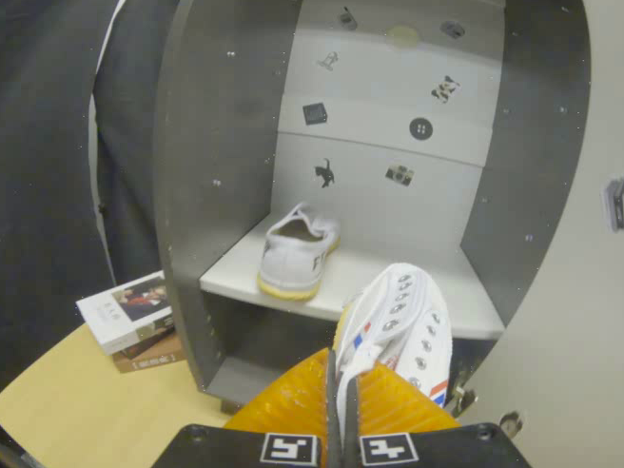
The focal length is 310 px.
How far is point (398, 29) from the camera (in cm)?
39.8
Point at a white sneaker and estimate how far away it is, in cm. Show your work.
Pixel: (302, 237)
Edge pixels: (267, 239), (323, 264)
Span in pixels = √((323 - 267)² + (264 - 239)²) = 61 px
True span ≈ 6.4 cm
Distance from the camera = focal length × true span / span in pixels = 310 × 6.4 / 61 = 32.5 cm
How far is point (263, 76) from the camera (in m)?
0.37
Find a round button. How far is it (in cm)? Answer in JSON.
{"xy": [420, 125], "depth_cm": 46.1}
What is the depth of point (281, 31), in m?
0.37
